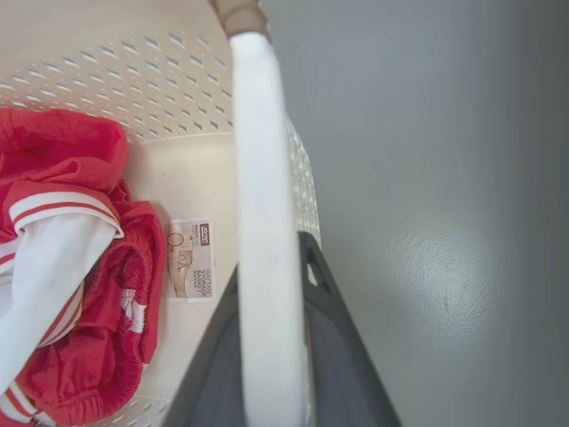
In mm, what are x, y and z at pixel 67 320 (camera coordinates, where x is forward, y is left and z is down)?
(171, 114, 57)

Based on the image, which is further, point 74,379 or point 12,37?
point 74,379

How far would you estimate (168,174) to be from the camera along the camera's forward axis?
0.222 metres

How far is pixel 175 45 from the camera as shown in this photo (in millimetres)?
143

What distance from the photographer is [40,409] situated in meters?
0.175

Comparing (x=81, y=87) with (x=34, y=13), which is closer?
(x=34, y=13)

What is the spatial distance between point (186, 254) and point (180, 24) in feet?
0.447

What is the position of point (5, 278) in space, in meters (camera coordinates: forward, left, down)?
(0.160, 0.140, 0.033)

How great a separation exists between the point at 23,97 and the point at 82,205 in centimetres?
6.9

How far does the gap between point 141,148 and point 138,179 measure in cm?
2.1

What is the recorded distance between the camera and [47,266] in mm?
154

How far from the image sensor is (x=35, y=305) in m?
0.148

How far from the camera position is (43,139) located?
0.181 m

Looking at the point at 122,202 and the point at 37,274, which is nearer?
the point at 37,274

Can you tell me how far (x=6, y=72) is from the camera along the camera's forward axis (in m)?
0.155

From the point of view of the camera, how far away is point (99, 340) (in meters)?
0.190

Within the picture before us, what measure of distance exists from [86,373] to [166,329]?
50 millimetres

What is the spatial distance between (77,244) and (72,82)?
0.083 metres

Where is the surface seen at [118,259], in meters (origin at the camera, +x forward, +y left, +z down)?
(0.195, 0.098, 0.027)

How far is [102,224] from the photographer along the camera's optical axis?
0.591 ft

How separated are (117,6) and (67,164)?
0.091m
